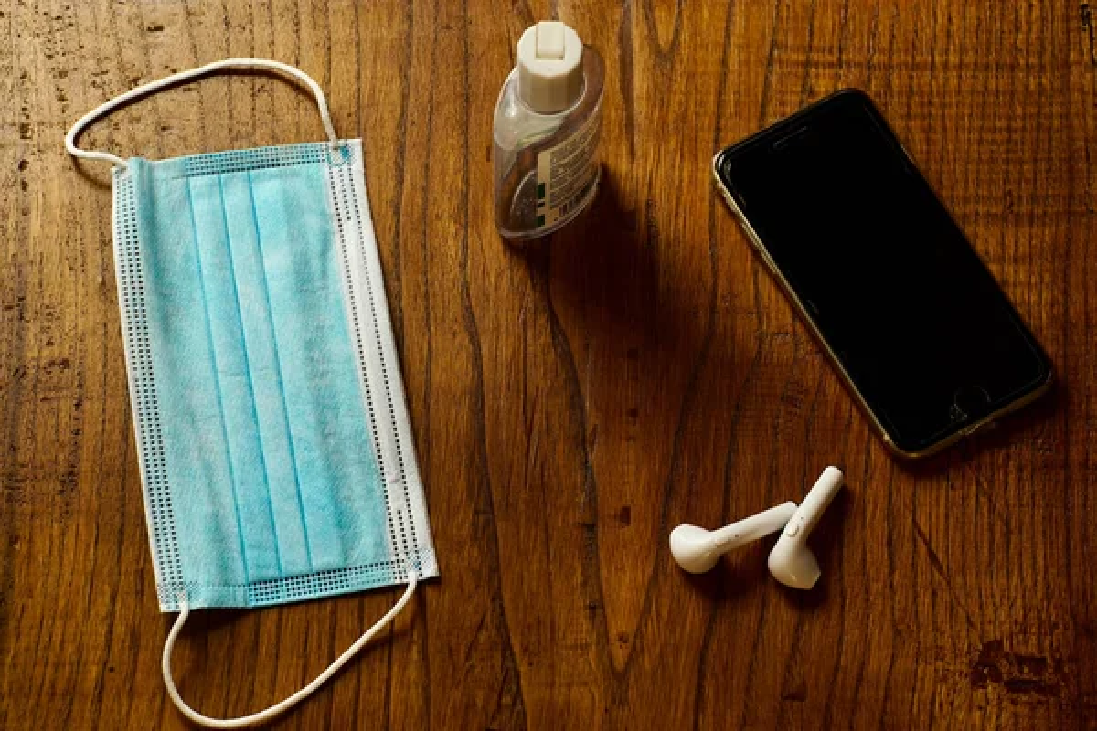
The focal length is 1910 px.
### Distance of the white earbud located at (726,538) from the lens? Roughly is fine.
690 millimetres.

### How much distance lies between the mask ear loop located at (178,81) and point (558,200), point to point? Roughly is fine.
157 millimetres.

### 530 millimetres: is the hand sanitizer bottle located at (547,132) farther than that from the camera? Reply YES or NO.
YES.

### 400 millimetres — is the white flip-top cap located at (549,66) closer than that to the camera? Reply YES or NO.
NO.

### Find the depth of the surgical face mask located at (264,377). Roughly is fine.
714 millimetres.

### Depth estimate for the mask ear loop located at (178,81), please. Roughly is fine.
736 millimetres.

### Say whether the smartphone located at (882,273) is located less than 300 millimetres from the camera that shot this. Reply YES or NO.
NO.

